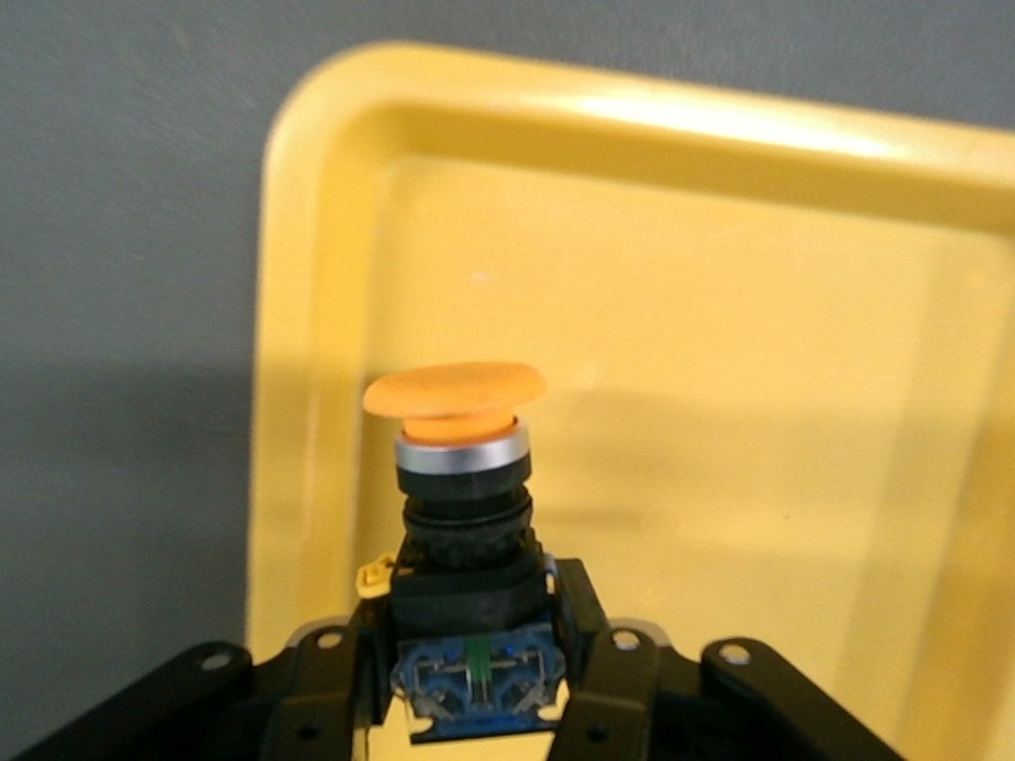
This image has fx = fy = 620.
The yellow-orange-capped button at (x=449, y=405) is at a depth of 0.130 m.
The longest measurement of the yellow-orange-capped button at (x=449, y=405) is around 0.038 m.
